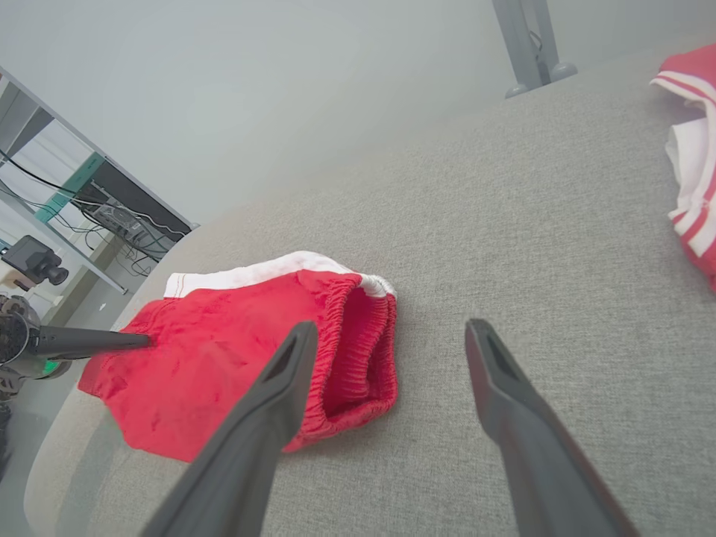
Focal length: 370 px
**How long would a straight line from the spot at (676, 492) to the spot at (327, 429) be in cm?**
13.2 cm.

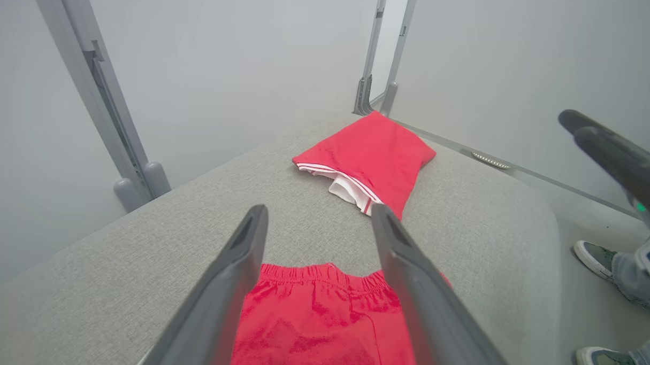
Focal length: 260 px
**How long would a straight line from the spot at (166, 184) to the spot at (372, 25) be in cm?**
94.5 cm.

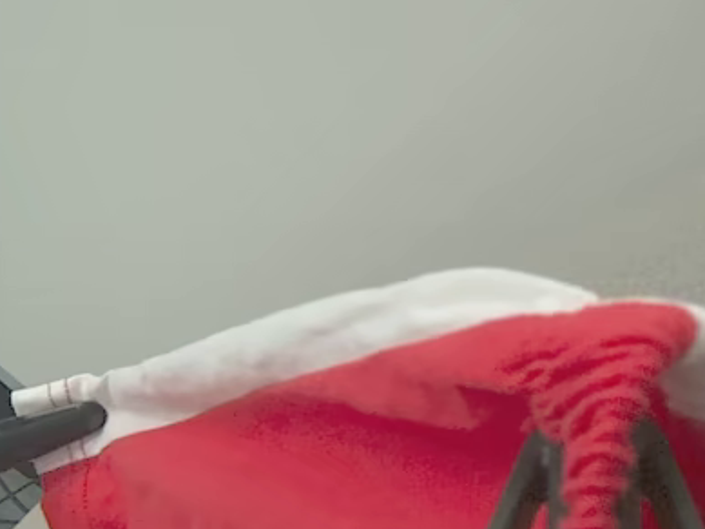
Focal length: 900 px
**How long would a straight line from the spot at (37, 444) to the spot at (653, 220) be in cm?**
25.8 cm.

